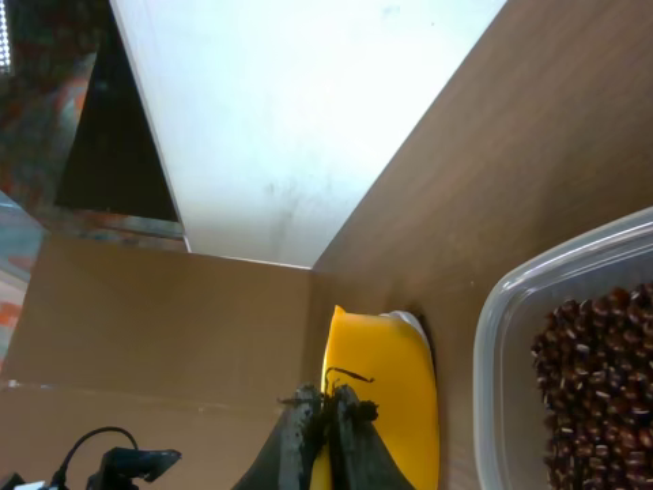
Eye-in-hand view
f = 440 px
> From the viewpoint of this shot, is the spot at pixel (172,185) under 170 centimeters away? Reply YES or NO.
YES
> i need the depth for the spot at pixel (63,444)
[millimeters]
It's 1093 millimeters away.
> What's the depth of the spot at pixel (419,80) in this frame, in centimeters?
51.7 centimeters.
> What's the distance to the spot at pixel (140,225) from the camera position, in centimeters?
About 128.6 centimeters.
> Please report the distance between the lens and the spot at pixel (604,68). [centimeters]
26.7 centimeters or so.
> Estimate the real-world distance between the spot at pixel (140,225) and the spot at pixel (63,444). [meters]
Roughly 0.596 meters in a straight line.
